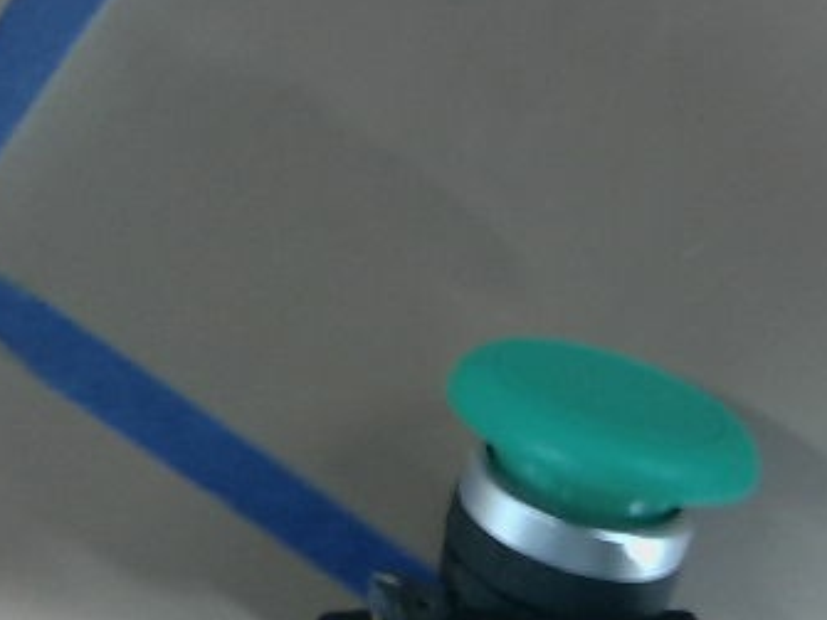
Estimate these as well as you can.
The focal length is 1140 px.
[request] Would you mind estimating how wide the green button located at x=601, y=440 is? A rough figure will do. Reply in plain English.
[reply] Roughly 42 millimetres.
